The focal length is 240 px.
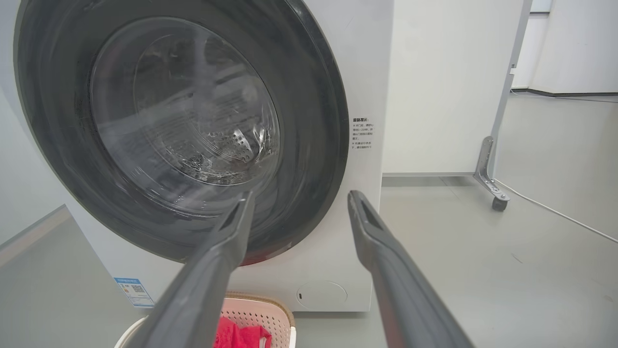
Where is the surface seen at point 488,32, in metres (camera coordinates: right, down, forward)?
(0.604, -0.541, 0.774)

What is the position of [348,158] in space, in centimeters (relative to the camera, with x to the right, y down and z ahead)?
(6.2, -5.5, 37.8)

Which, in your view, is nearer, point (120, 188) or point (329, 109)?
point (329, 109)

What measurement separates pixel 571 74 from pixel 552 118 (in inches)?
29.32

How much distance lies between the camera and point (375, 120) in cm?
35.0

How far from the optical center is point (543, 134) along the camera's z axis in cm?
161.7

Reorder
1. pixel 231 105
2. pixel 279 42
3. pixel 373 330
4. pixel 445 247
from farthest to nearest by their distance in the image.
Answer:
pixel 445 247 > pixel 373 330 > pixel 231 105 > pixel 279 42

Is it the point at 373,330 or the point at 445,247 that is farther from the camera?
the point at 445,247

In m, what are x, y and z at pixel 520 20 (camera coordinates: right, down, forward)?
(0.701, -0.575, 0.748)

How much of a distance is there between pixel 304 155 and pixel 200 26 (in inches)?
8.22

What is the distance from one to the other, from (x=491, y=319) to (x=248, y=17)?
0.764 m

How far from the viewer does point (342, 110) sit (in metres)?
0.318

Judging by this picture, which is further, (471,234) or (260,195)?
(471,234)

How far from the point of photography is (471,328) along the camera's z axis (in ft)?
1.745

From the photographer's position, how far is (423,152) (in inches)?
39.53

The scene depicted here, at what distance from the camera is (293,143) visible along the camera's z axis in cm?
35.7

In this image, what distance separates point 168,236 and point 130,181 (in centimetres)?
11.8

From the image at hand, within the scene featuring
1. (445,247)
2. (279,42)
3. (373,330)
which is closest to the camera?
(279,42)

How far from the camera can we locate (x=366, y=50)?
30.7 cm

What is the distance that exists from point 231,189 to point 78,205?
11.89 inches

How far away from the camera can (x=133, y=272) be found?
1.721 feet

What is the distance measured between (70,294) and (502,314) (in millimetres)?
1217

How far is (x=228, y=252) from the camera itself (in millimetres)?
83
